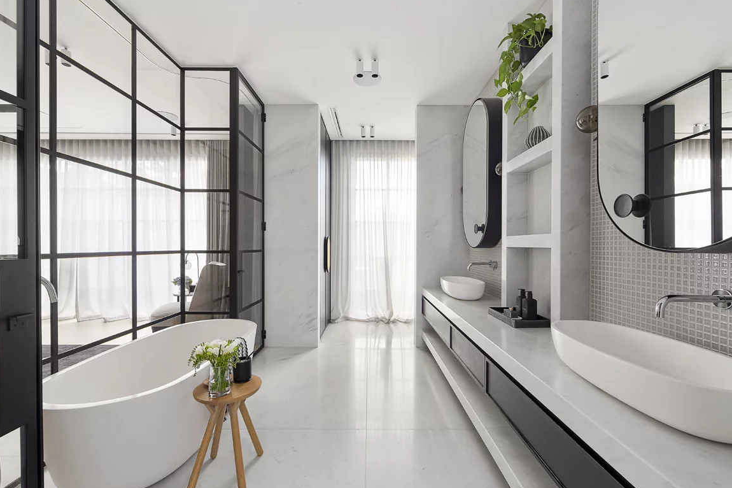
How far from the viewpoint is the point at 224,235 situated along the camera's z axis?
290 cm

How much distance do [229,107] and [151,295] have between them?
1.66m

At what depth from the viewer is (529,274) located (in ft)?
6.94

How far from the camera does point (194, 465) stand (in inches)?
61.4

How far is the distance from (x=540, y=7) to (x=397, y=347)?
3.01m

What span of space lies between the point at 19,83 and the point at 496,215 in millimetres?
2639

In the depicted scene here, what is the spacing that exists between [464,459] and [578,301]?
38.4 inches

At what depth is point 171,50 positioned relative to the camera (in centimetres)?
262

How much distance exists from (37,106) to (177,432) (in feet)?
4.56

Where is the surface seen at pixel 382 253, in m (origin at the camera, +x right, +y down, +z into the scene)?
(0.24, 0.14, 4.66)

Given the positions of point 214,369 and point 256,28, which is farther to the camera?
point 256,28

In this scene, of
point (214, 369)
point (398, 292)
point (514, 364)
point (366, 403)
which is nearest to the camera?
point (514, 364)

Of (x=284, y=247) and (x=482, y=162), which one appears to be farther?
(x=284, y=247)

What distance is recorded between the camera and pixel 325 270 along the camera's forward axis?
166 inches

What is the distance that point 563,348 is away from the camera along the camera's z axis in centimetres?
105

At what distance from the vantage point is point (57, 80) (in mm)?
1686

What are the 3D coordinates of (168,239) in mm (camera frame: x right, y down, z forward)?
(-1521, -34, 2612)

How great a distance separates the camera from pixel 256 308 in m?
3.35

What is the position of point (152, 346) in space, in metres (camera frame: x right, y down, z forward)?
(-1.41, 0.68, 2.22)

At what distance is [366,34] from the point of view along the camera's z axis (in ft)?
7.73

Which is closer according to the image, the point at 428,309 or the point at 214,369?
the point at 214,369

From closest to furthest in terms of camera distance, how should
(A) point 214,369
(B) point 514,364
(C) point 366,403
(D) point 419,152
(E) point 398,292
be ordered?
(B) point 514,364 < (A) point 214,369 < (C) point 366,403 < (D) point 419,152 < (E) point 398,292

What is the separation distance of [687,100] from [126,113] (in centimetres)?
278
